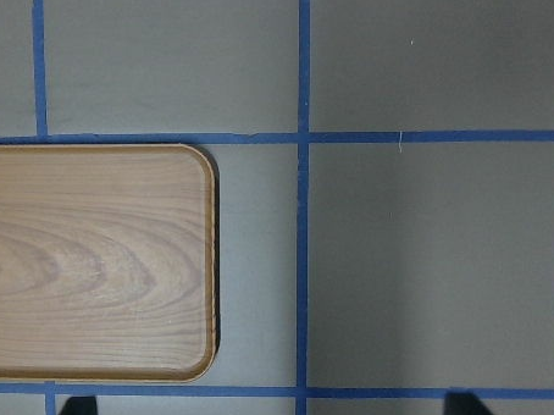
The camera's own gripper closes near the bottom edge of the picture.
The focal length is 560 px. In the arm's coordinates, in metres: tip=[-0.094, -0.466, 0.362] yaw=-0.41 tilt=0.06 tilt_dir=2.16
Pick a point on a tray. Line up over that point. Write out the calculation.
Tray: at (50, 263)
Spot straight below the gripper: (257, 238)
Error right in the image ≈ -0.196 m
Error up in the image ≈ -0.023 m
Image right, in the arm's axes = (cos(yaw), sin(yaw)) = (cos(-0.41), sin(-0.41)) = (0.917, -0.399)
Image up, in the arm's axes = (-sin(yaw), cos(yaw)) = (0.399, 0.917)
Move = error right · image right + error up · image up = -0.196 · (0.917, -0.399) + (-0.023) · (0.399, 0.917) = (-0.189, 0.057) m
Goal = tip + move = (-0.094, -0.466) + (-0.189, 0.057) = (-0.283, -0.409) m
Distance to move = √((-0.189)² + 0.057²) = 0.197 m
Lined up before moving (within 0.02 m)? 0.197 ≥ 0.02, so no
